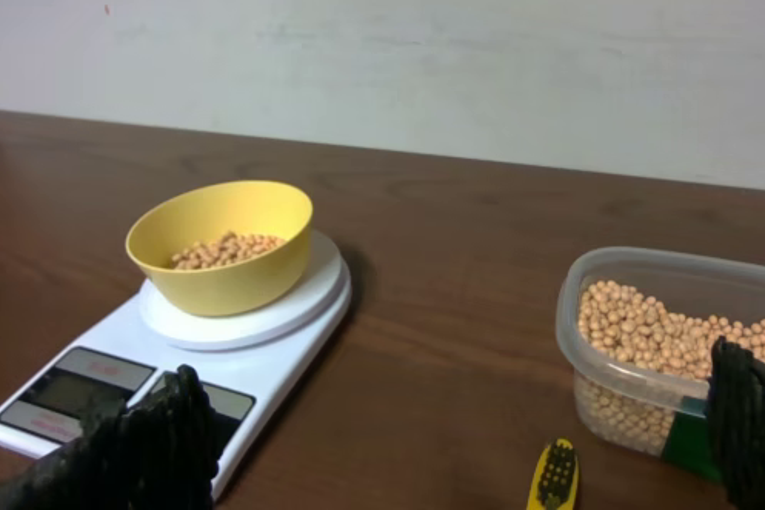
side shift to align with the pale yellow bowl seen at 245,207 (inches; positive means right) = -6.1
the scale seen at 250,350 side relative to gripper (left/right) = left
the pale yellow bowl seen at 245,207 depth from viewpoint (inches) = 15.2
TCP approach distance the scale seen at 250,350 (inches) = 7.3
